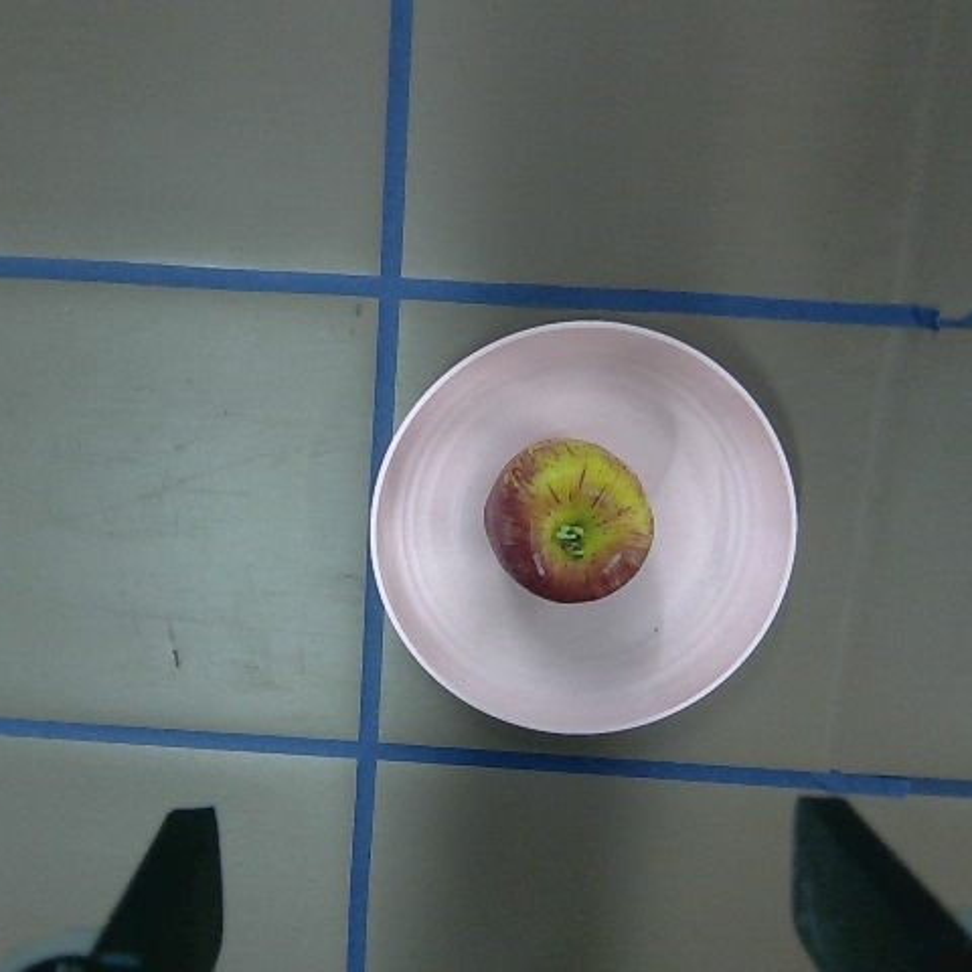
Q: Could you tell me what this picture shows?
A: A red and yellow apple sits in a pale pink bowl on a grayish surface marked with lines of blue tape, with two dark gripper fingers at the bottom edge.
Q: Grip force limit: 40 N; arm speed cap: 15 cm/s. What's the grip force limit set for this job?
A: 40 N
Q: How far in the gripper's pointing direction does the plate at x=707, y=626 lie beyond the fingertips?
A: About 0.298 metres.
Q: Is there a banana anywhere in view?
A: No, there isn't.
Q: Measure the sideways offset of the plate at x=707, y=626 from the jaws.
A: Should be 0.126 metres right.
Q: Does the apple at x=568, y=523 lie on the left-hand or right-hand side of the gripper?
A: I'd say right.
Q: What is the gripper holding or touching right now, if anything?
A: Nothing.
